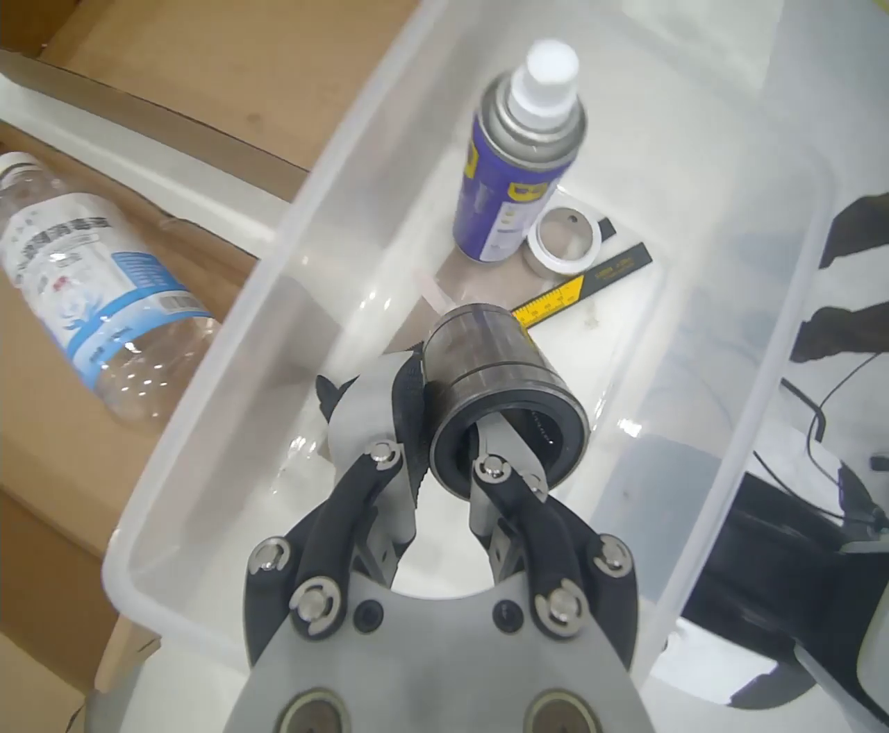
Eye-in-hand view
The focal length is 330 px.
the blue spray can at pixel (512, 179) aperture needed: 41 mm
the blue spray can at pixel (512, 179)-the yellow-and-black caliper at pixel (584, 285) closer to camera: the blue spray can
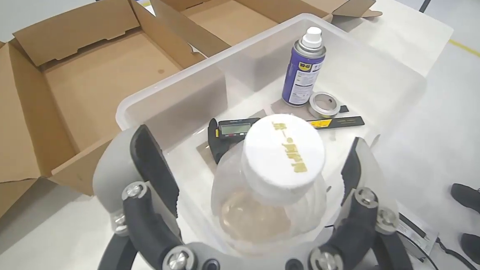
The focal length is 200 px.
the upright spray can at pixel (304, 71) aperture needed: 42 mm
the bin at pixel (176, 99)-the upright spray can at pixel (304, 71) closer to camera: the bin
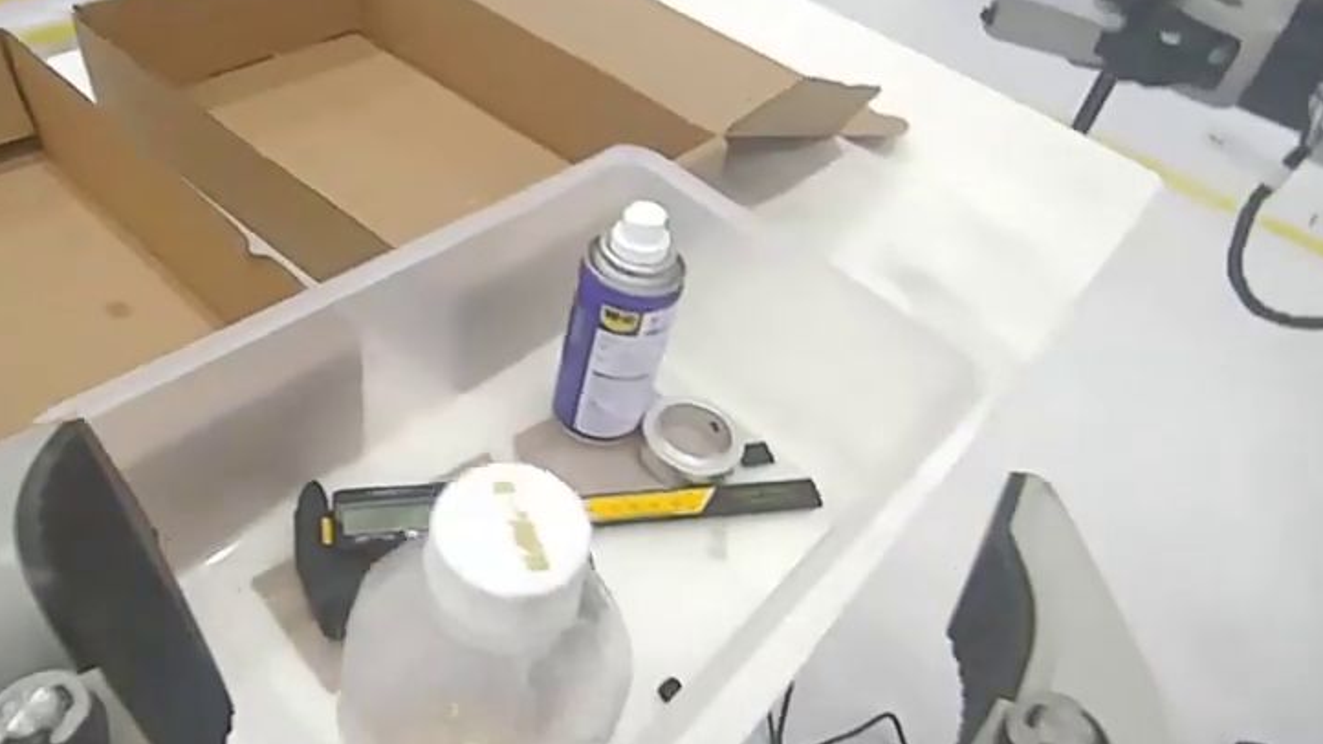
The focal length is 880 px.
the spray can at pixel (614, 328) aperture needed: 42 mm
